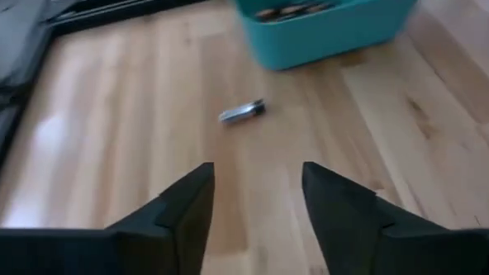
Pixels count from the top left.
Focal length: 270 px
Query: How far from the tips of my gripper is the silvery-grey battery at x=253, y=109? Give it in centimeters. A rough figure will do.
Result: 19
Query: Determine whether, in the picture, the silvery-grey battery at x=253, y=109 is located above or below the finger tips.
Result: above
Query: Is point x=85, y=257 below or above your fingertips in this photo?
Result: below
